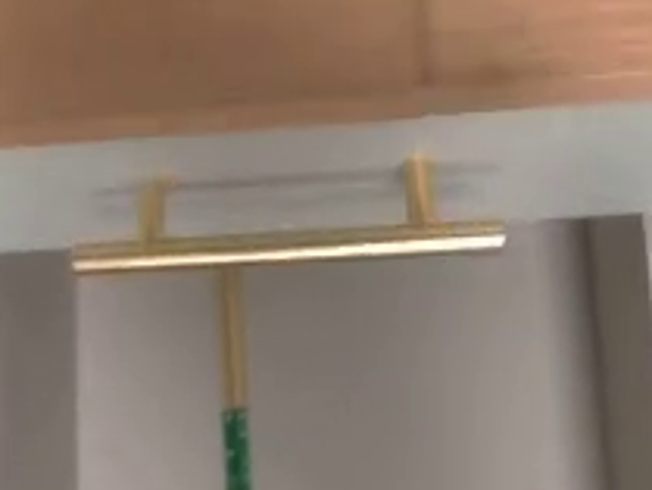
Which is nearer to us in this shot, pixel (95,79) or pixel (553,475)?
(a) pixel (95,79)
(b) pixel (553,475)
a

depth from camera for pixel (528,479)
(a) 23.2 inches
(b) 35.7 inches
a

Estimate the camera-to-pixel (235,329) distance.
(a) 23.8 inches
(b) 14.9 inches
a

